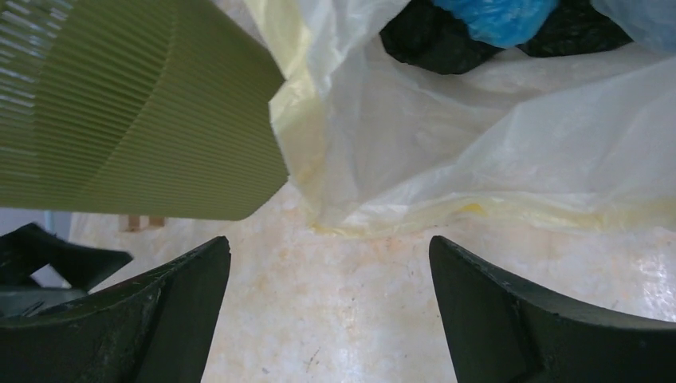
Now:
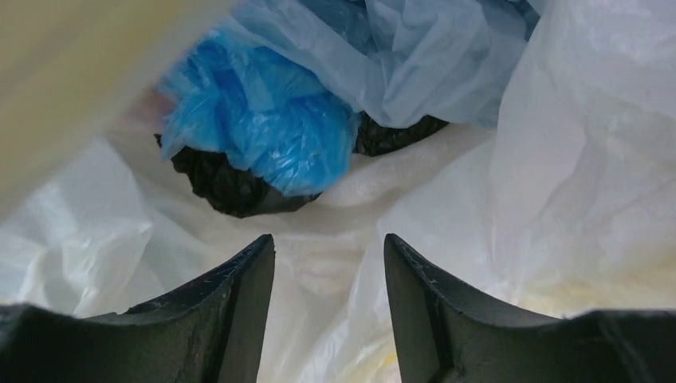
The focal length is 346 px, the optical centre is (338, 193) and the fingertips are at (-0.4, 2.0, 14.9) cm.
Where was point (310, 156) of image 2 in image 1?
[515, 11]
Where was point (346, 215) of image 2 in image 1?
[482, 95]
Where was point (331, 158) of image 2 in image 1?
[528, 20]
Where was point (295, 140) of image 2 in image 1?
out of view
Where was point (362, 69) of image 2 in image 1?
out of view
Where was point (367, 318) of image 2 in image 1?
[465, 175]
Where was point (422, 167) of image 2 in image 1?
[571, 77]
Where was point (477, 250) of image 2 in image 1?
[589, 161]
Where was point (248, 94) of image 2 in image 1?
out of view
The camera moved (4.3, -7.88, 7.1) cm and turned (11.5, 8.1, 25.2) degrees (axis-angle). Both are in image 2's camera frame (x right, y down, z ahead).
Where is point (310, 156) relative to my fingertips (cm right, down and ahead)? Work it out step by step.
In image 1: (515, 11)
Lens distortion: small
Without the rotation = (515, 11) rotated by (-11.5, -8.1, -25.2) degrees = (379, 57)
Disparity in y = 57 − 156 = -99 px
Pixels from centre = 57 − 193 = -136 px
Depth = (focal length × move down − pixels from centre × move ahead) ÷ disparity = (346 × (-7.88) − (-136) × 7.1) ÷ (-99) = (-2726.48 − (-965.6)) ÷ (-99) = -1760.88 ÷ (-99) = 17.8 cm
Right of the camera = (x − centre x) × depth ÷ focal length = (310 − 338) × 17.8 ÷ 346 = -1.4 cm
Down from the camera = (y − centre y) × depth ÷ focal length = (156 − 193) × 17.8 ÷ 346 = -1.9 cm
From the fingertips = (right, down, depth) − fingertips = (-1.4, -1.9, 17.8) − (-0.4, 2.0, 14.9) = (-1.0, -3.9, 2.9) cm
Between the fingers? no
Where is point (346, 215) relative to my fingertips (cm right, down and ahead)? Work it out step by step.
In image 1: (482, 95)
Lens distortion: small
Without the rotation = (482, 95) rotated by (-11.5, -8.1, -25.2) degrees = (388, 130)
Disparity in y = 130 − 215 = -85 px
Pixels from centre = 130 − 193 = -63 px
Depth = (focal length × move down − pixels from centre × move ahead) ÷ disparity = (346 × (-7.88) − (-63) × 7.1) ÷ (-85) = (-2726.48 − (-447.3)) ÷ (-85) = -2279.18 ÷ (-85) = 26.8 cm
Right of the camera = (x − centre x) × depth ÷ focal length = (346 − 338) × 26.8 ÷ 346 = 0.6 cm
Down from the camera = (y − centre y) × depth ÷ focal length = (215 − 193) × 26.8 ÷ 346 = 1.7 cm
From the fingertips = (right, down, depth) − fingertips = (0.6, 1.7, 26.8) − (-0.4, 2.0, 14.9) = (1.0, -0.3, 11.9) cm
Between the fingers? no
